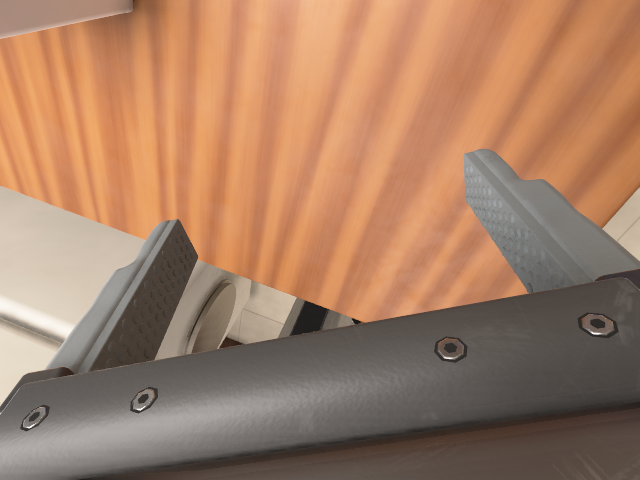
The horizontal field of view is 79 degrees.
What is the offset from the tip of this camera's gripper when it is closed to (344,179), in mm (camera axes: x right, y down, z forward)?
(28, -57, 286)

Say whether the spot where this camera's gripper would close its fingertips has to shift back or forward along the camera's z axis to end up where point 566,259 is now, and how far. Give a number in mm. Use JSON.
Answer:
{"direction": "back", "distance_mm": 67}

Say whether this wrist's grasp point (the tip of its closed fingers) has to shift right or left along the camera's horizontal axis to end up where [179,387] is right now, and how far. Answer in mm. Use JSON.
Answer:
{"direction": "left", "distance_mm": 24}

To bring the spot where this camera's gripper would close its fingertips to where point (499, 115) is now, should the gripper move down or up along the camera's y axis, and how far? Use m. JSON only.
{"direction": "up", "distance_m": 0.102}

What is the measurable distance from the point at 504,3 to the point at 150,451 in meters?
0.37

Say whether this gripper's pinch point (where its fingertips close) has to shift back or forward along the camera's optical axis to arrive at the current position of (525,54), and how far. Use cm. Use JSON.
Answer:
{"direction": "forward", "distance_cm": 16.8}

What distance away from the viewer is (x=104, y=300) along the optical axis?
0.12 metres

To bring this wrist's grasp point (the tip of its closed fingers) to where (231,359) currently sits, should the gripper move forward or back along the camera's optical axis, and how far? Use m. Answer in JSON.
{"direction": "back", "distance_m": 0.085}

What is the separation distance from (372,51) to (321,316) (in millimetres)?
818

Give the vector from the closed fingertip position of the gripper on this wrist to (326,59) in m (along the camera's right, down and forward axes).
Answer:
(0.006, -0.160, 0.215)

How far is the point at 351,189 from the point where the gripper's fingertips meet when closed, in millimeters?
297

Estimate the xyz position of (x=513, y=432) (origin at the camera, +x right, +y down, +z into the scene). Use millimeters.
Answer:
(23, 23, 46)

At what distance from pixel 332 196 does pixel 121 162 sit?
0.29 meters

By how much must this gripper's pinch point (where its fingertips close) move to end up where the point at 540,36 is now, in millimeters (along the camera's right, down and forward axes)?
(177, -151, 158)

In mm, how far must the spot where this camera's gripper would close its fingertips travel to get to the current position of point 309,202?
321

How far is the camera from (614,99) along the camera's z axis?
0.32 m

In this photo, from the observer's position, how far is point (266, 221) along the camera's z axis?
1.672ft

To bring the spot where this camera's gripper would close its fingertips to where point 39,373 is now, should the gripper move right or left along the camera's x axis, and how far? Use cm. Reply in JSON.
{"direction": "left", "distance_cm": 6.6}

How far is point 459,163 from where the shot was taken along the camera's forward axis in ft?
1.28

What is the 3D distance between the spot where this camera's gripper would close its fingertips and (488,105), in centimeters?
27.4
